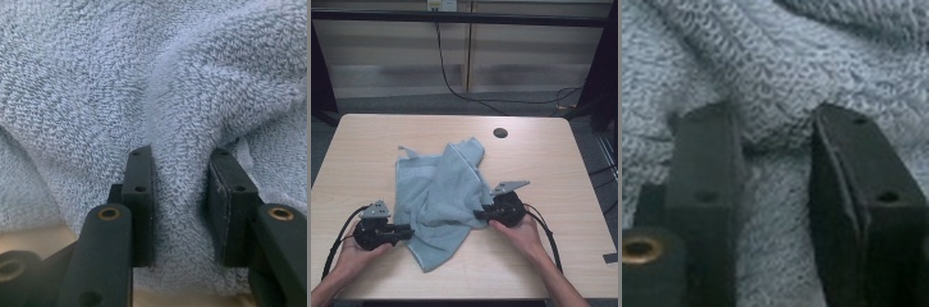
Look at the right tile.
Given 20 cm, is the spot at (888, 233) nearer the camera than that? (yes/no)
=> Yes
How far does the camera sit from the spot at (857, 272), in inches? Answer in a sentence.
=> The camera sees the spot at (857, 272) at a depth of 3 in.
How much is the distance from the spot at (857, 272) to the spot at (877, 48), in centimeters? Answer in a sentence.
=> The direct distance between the spot at (857, 272) and the spot at (877, 48) works out to 5 cm.
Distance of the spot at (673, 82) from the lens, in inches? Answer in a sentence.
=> The spot at (673, 82) sits 4 in from the camera.
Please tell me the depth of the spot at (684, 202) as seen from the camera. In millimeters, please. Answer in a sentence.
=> From where the picture was taken, the spot at (684, 202) is about 75 mm away.
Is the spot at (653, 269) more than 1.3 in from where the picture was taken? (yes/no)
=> Yes
